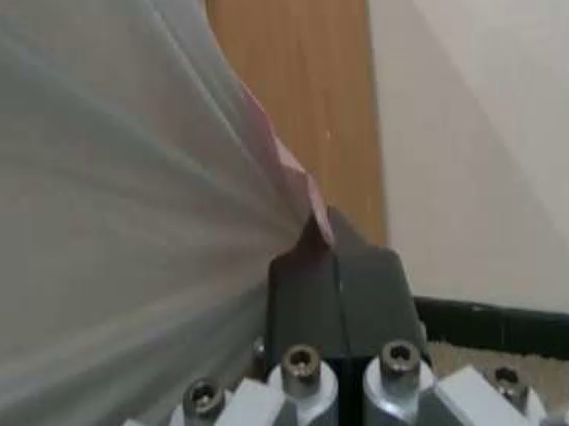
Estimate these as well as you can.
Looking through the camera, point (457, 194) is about 68.0cm away.
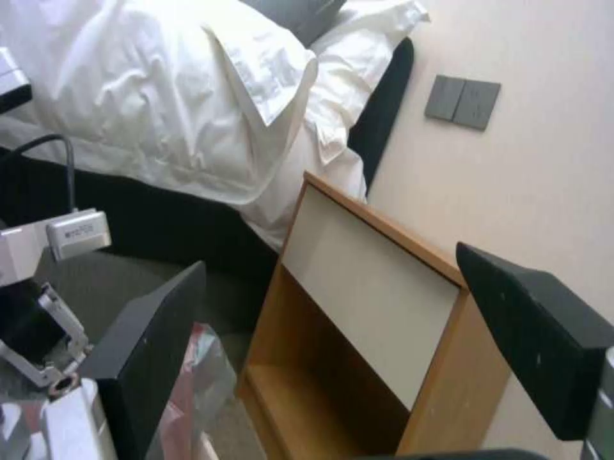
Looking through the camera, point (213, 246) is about 72.5cm away.
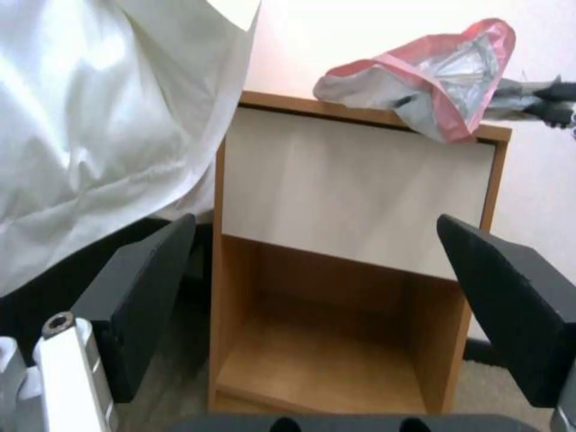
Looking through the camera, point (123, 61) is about 22.8cm away.
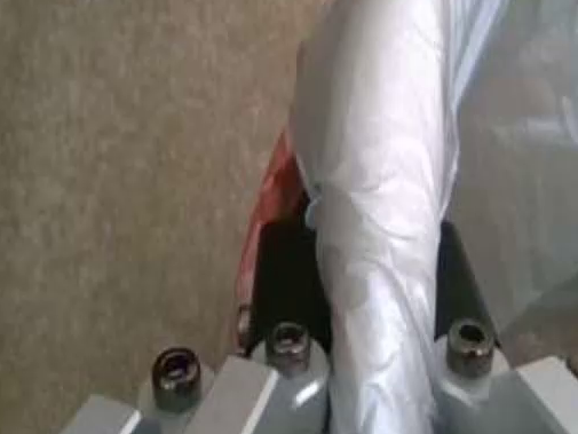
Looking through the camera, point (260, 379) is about 9.0cm away.
